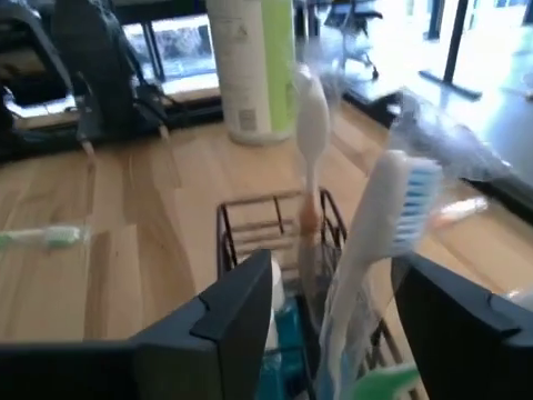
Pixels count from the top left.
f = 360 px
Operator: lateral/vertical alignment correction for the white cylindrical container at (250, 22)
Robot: 0.075 m left and 0.102 m up
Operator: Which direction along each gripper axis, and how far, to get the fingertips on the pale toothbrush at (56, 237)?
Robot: 0.264 m left, 0.108 m down and 0.230 m forward
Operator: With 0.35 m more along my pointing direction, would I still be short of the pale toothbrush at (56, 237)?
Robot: no
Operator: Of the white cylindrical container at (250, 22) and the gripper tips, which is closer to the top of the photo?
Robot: the white cylindrical container at (250, 22)
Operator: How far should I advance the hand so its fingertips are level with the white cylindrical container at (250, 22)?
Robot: about 0.369 m
